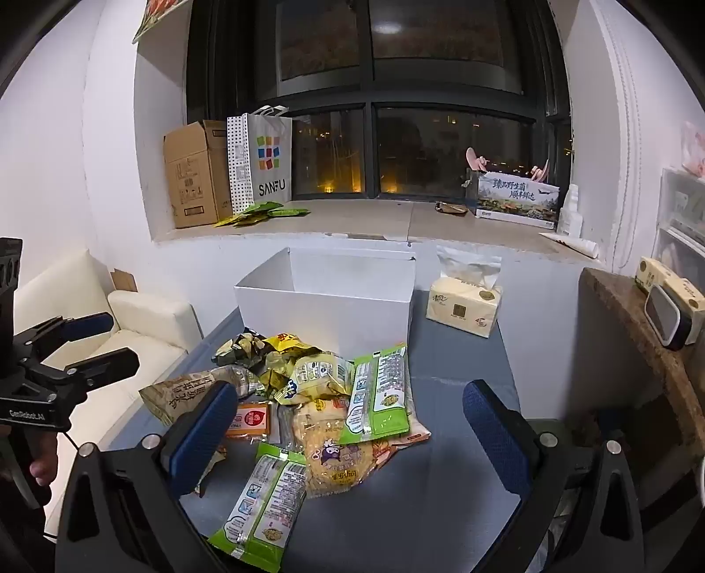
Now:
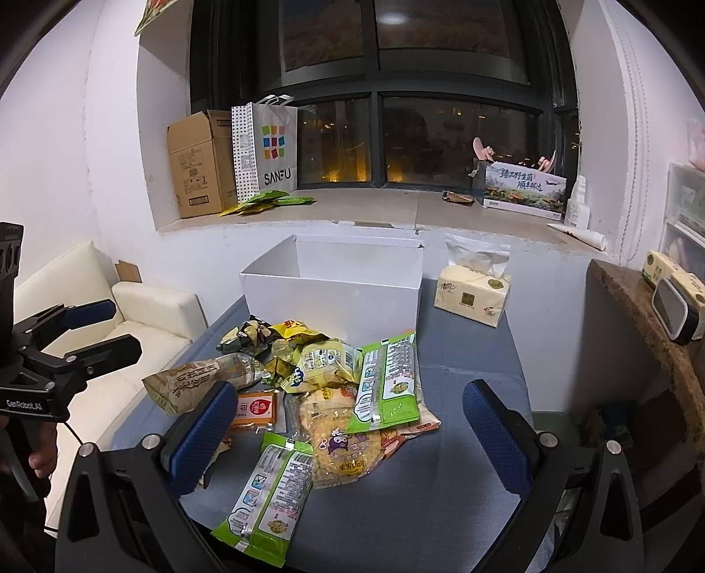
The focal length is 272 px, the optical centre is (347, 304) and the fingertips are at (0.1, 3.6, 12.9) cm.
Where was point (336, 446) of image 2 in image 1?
[328, 457]
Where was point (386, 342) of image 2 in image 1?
[377, 354]
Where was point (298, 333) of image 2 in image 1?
[291, 346]
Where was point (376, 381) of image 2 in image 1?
[367, 393]
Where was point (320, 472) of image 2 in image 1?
[314, 482]
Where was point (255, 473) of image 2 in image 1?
[250, 482]
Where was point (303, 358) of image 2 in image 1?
[296, 370]
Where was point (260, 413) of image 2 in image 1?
[254, 424]
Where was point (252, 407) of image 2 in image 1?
[247, 418]
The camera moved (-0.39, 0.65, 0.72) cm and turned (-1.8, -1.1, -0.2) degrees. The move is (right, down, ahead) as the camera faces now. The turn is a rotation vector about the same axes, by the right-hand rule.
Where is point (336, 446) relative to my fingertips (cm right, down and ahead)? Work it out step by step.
Match in image 1: (328, 457)
Lens distortion: too large to triangulate
Depth by eye ≈ 25.6 cm
Right of the camera ≈ -1.2 cm
Down from the camera ≈ 14.8 cm
Offset = (right, down, depth) − fingertips = (-1.2, 14.8, 25.6) − (0.1, 3.6, 12.9) = (-1.3, 11.2, 12.7) cm
Between the fingers? no
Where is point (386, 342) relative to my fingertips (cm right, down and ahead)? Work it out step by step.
Match in image 1: (377, 354)
Lens distortion: small
With the camera's turn undone = (377, 354) rotated by (1.8, 1.1, 0.2) degrees = (382, 345)
Disparity in x = 382 − 386 = -4 px, too small to triangulate
Depth by eye ≈ 35.9 cm
Right of the camera = (x − centre x) × depth / focal length = (386 − 347) × 35.9 / 272 = 5.1 cm
Down from the camera = (y − centre y) × depth / focal length = (342 − 304) × 35.9 / 272 = 5.0 cm
Offset = (right, down, depth) − fingertips = (5.1, 5.0, 35.9) − (0.1, 3.6, 12.9) = (5.0, 1.4, 23.0) cm
Between the fingers? no
